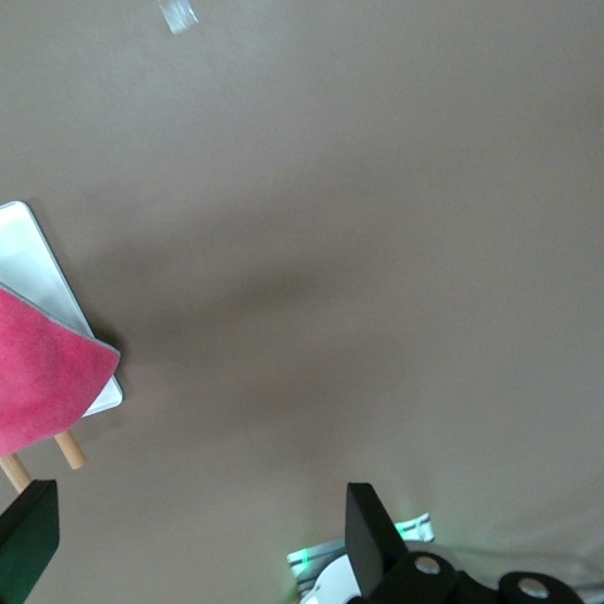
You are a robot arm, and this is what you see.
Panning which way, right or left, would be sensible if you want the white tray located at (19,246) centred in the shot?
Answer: Left.
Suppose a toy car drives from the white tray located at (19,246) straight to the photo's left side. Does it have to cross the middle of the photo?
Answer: No.
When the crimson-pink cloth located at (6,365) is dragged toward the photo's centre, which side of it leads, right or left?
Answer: Right.
